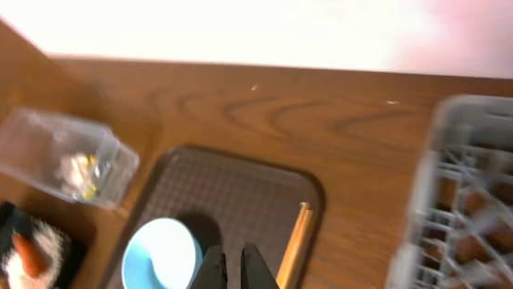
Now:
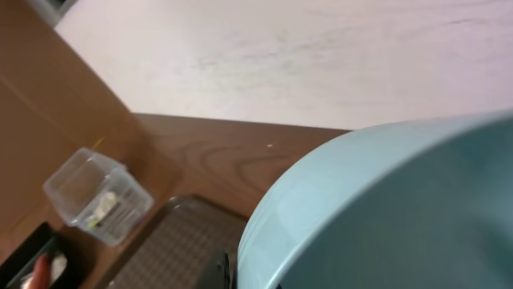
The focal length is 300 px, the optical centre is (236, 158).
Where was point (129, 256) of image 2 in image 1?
[138, 215]
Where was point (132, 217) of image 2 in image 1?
[125, 177]
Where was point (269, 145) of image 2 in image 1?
[253, 89]
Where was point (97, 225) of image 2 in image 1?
[96, 194]
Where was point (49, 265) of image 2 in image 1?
[31, 242]
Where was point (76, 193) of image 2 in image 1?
[27, 162]
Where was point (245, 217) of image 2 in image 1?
[253, 160]
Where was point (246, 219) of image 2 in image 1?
[256, 161]
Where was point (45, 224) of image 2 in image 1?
[6, 202]
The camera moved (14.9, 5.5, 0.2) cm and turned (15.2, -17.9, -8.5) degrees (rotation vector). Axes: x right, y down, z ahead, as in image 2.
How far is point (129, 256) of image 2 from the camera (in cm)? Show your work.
Match in image 1: (138, 215)
Lens distortion: small
Without the rotation = (138, 215) rotated by (-15.2, 17.9, 8.5) degrees = (218, 289)
Parallax in x = 218 - 129 = 89 px
Pixels from centre = 218 - 236 = -18 px
Depth = (focal length * move right - pixels from centre * move ahead) / parallax = (300 * 14.9 - (-18) * 0.2) / 89 = (4470 - (-3.6)) / 89 = 4473.6 / 89 = 50.3 cm
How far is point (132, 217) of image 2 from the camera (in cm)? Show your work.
Match in image 1: (125, 177)
Lens distortion: small
Without the rotation = (125, 177) rotated by (-15.2, 17.9, 8.5) degrees = (213, 247)
Parallax in x = 213 - 132 = 81 px
Pixels from centre = 213 - 236 = -23 px
Depth = (focal length * move right - pixels from centre * move ahead) / parallax = (300 * 14.9 - (-23) * 0.2) / 81 = (4470 - (-4.6)) / 81 = 4474.6 / 81 = 55.2 cm
